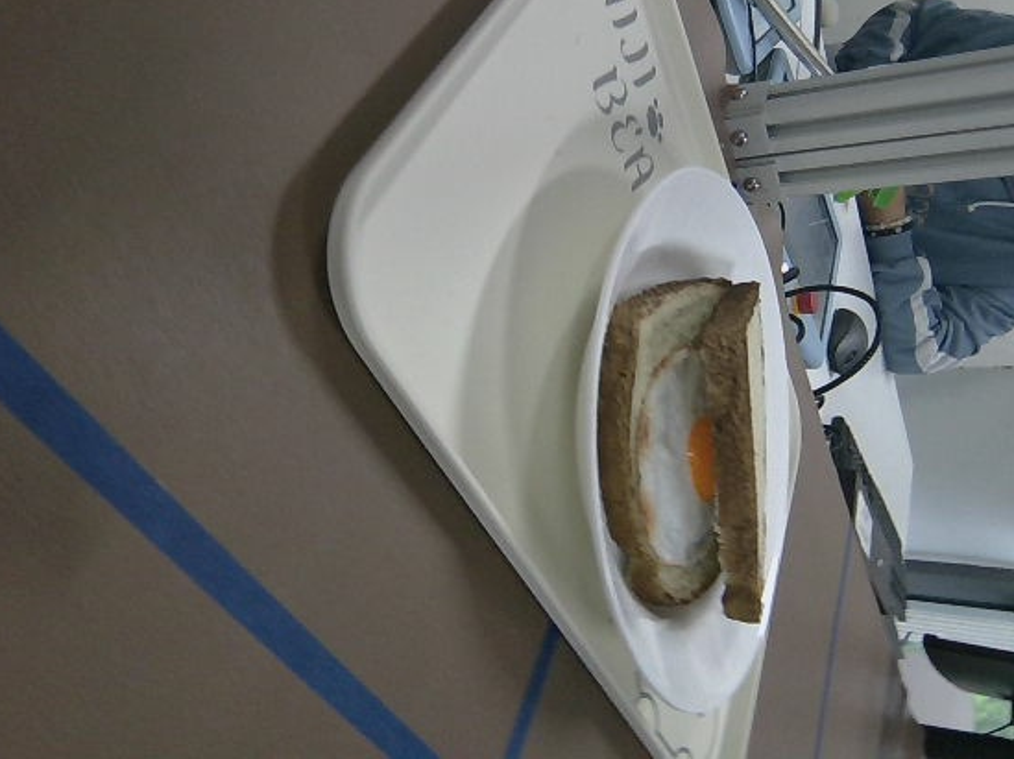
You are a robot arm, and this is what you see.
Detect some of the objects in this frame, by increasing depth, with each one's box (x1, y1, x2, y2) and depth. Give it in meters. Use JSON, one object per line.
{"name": "egg sandwich", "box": [597, 279, 765, 622], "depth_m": 0.346}
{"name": "white oval plate", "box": [576, 168, 791, 713], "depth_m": 0.366}

